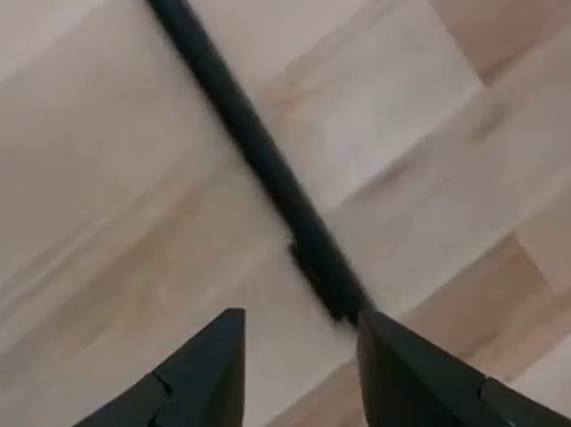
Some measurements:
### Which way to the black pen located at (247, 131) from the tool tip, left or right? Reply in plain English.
Aligning the TCP with the black pen located at (247, 131) requires a shift to the left.

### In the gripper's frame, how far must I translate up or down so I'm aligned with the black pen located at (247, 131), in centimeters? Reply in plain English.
In the gripper's own frame, the vertical correction needed to align with the black pen located at (247, 131) is 3.4 centimeters up.

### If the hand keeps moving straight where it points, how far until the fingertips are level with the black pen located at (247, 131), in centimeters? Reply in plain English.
Projected onto the approach axis, the distance from the fingertips to the black pen located at (247, 131) comes to 6.6 centimeters.

